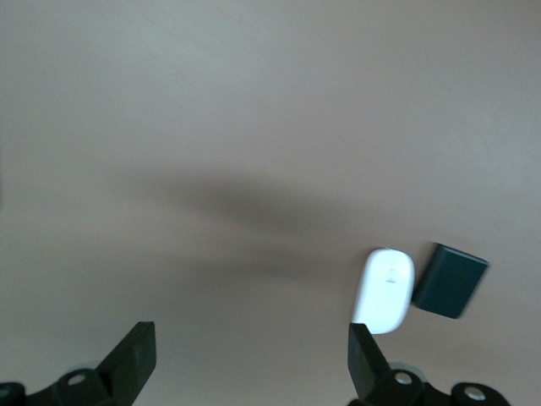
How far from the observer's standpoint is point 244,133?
1.093 feet

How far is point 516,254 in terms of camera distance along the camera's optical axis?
42.3 cm

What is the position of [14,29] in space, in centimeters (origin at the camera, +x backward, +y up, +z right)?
(-28.1, 15.3, -22.3)

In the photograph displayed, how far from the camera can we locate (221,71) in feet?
1.029

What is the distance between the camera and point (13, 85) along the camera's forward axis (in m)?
0.292

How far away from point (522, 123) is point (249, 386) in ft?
1.507

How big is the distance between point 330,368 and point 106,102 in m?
0.409

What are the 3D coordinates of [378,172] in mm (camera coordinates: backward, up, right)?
(-365, 39, 117)

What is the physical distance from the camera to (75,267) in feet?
1.135

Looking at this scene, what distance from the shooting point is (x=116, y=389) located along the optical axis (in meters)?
0.115

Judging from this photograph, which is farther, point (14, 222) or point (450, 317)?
point (450, 317)

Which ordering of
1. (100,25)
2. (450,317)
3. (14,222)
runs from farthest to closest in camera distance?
1. (450,317)
2. (14,222)
3. (100,25)

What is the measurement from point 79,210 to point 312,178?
24.3 centimetres

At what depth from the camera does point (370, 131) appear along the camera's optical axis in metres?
0.351

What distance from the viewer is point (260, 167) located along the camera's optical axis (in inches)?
13.58

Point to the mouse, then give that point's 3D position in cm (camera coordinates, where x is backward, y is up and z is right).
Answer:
(384,291), at (-37.7, -9.8, 12.8)

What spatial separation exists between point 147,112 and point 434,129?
0.304 m
